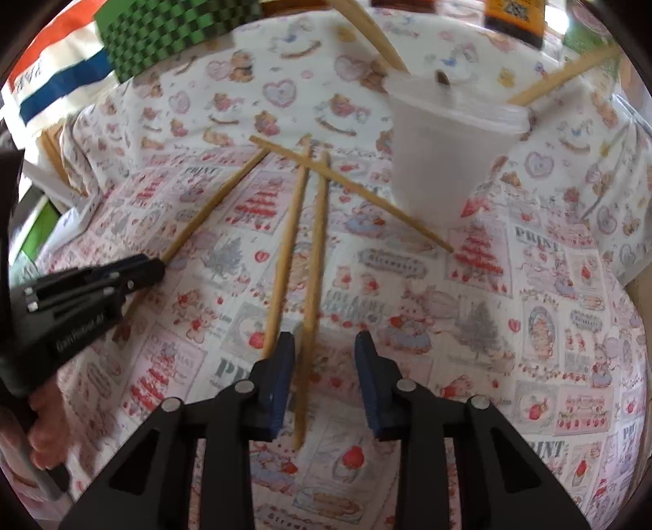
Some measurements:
1. Could you tell me how far apart point (517, 369) and point (257, 105) really are?
(1) 311 millimeters
(2) 525 millimeters
(3) 1494 millimeters
(4) 886 millimeters
1
2. Estimate the distance from the camera to point (146, 415).
(1) 66 millimeters
(2) 110 millimeters
2
3. Tell me if point (288, 247) is beyond 100 millimeters from the camera.
(1) No
(2) Yes
2
4. Okay, point (257, 105) versus point (517, 369): which one's closer to the camera?
(1) point (257, 105)
(2) point (517, 369)
2
5. distance camera point (199, 292)
(1) 54 millimeters
(2) 263 millimeters
(3) 91 millimeters
(4) 155 millimeters
4
6. What's the range from the camera to point (393, 198)?
(1) 105 millimeters
(2) 186 millimeters
(3) 327 millimeters
(4) 576 millimeters
2
7. What's the distance from my viewpoint to point (265, 391)?
(1) 159 millimeters
(2) 73 millimeters
(3) 34 millimeters
(4) 346 millimeters
2
8. Could you tell me how far apart point (393, 198) and point (265, 391) really are?
(1) 167 millimeters
(2) 91 millimeters
1
